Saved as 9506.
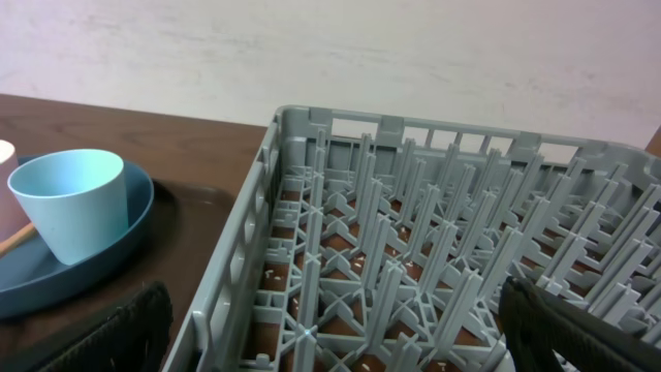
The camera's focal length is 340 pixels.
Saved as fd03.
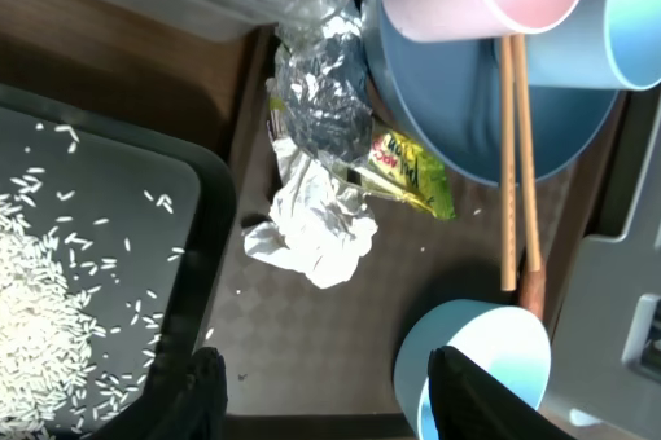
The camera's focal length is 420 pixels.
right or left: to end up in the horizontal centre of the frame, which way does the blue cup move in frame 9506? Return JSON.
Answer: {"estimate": "right"}
